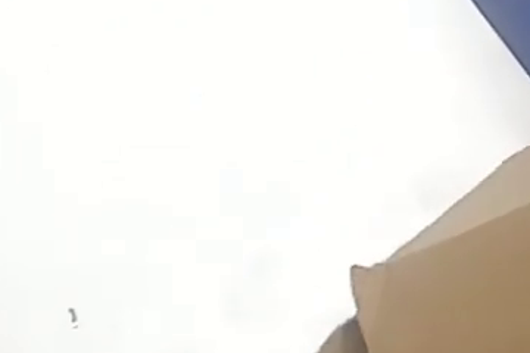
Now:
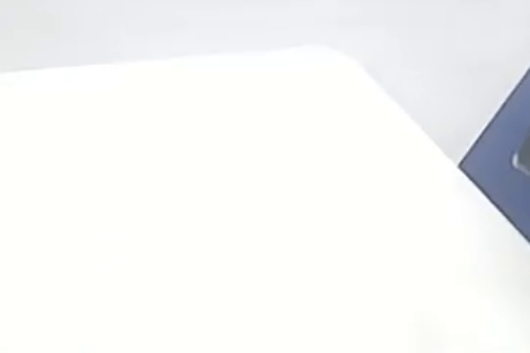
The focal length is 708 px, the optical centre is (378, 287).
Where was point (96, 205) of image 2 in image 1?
out of view
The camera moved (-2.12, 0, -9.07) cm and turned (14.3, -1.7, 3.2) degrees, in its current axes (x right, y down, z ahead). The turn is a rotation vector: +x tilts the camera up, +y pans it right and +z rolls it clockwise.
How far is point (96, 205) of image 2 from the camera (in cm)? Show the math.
Match in image 1: out of view, so can't triangulate
Depth by eye ≈ 56.9 cm
